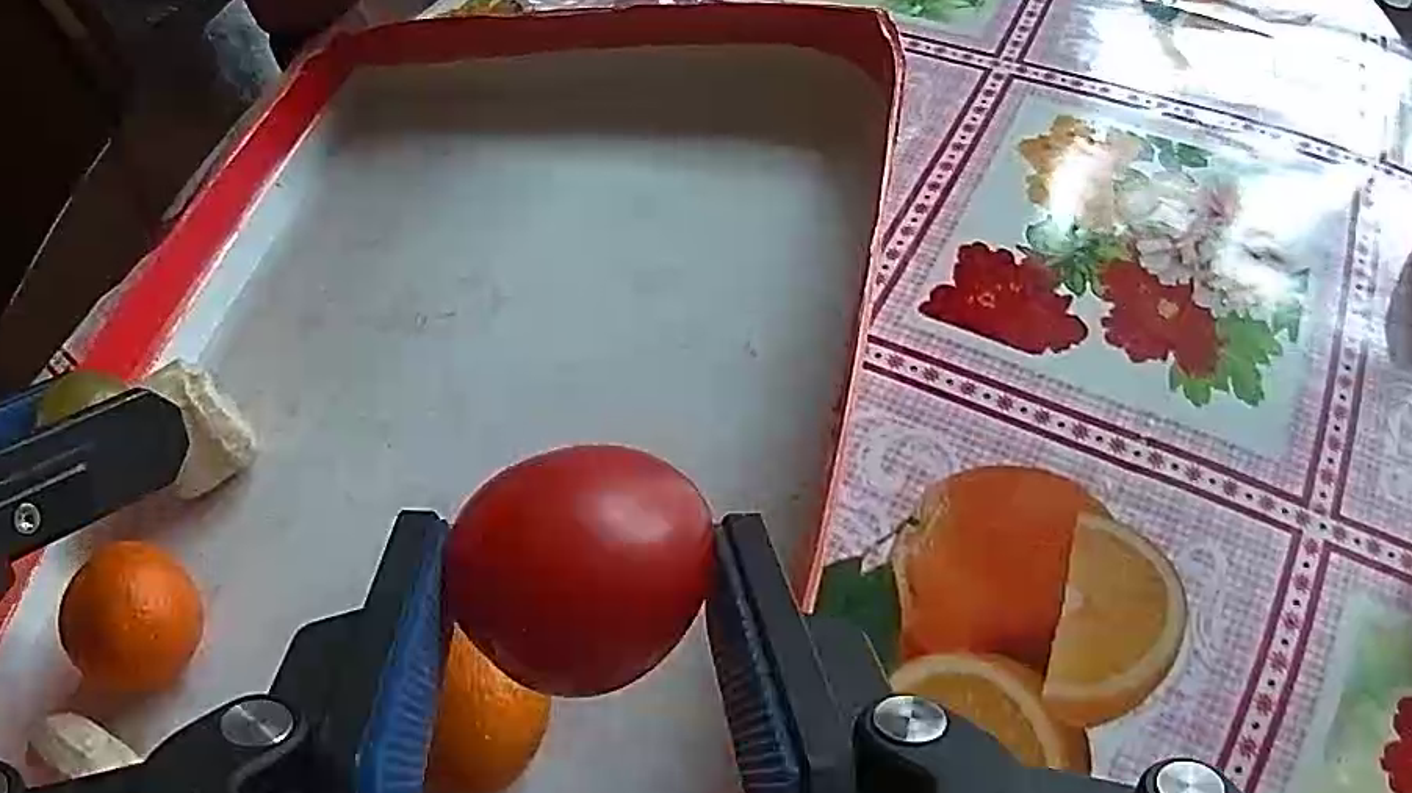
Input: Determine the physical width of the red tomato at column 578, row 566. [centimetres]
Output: I'd estimate 3.3 cm.
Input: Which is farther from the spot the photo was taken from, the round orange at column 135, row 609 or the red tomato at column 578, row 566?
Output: The round orange, I'd say.
